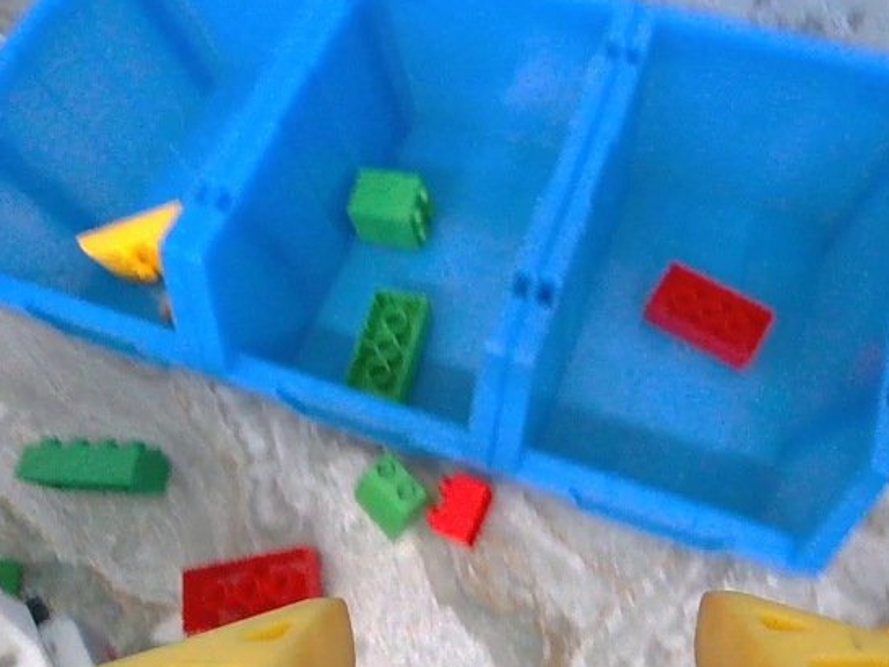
Q1. If the picture loses rows of pixels from its bottom, does the red lego at (x=709, y=316) outlast the green lego at (x=389, y=207)?
A1. No

Q2. In a horizontally flipped copy of this photo, is the red lego at (x=709, y=316) to the left or right of the green lego at (x=389, y=207)?
A2. Left

Q3. Is it wrong to say the green lego at (x=389, y=207) isn't to the right of the red lego at (x=709, y=316)?
A3. No

